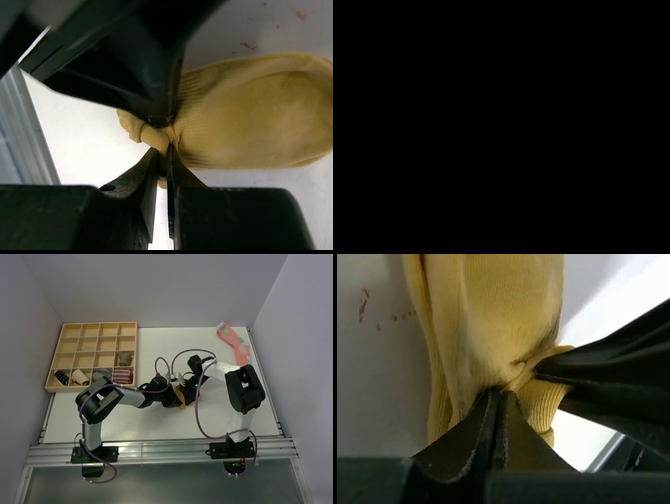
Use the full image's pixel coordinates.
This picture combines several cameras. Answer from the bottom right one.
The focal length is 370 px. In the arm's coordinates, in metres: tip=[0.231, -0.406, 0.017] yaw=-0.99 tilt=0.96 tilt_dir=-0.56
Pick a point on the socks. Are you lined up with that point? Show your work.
Socks: at (490, 266)
Spot straight below the gripper: (501, 397)
Offset right in the image: about -0.005 m
Offset up in the image: about 0.055 m
Image right, in the arm's axes = (cos(yaw), sin(yaw)) = (cos(-0.99), sin(-0.99)) = (0.549, -0.836)
Image up, in the arm's axes = (-sin(yaw), cos(yaw)) = (0.836, 0.549)
Move = offset right * image right + offset up * image up = -0.005 * (0.549, -0.836) + 0.055 * (0.836, 0.549) = (0.043, 0.034) m
New position = tip + move = (0.231, -0.406) + (0.043, 0.034) = (0.274, -0.372) m
Distance to move = sqrt(0.043^2 + 0.034^2) = 0.055 m
Lined up (within 0.02 m)? 0.055 >= 0.02, so no
